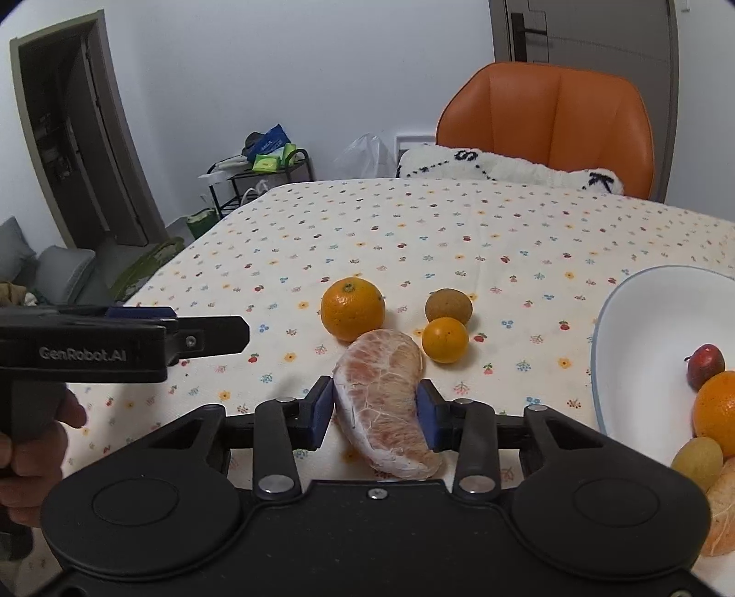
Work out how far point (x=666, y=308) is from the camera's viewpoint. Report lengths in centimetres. 15.6
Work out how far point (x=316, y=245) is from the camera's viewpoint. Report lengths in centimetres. 31.5
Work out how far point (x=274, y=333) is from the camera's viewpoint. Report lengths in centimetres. 22.7
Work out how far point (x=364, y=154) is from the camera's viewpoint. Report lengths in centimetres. 142.0
